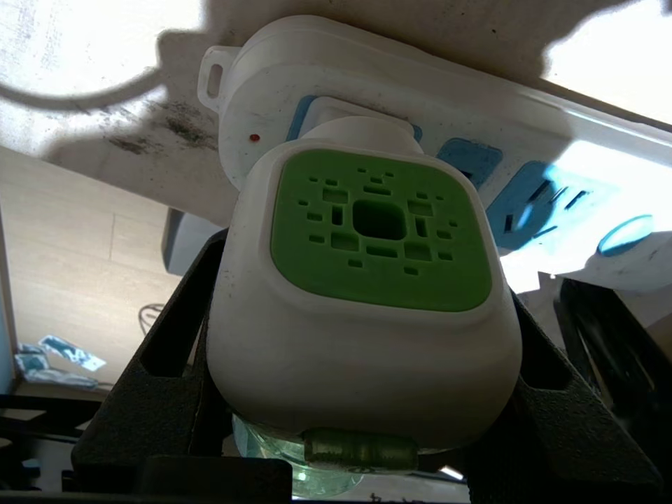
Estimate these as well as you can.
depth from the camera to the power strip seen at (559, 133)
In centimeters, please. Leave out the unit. 13.4
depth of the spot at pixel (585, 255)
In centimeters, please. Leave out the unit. 17.0
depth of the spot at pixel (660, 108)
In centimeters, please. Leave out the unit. 15.3
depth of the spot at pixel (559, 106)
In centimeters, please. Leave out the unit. 14.2
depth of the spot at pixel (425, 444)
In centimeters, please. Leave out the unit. 7.8
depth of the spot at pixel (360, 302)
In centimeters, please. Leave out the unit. 7.2
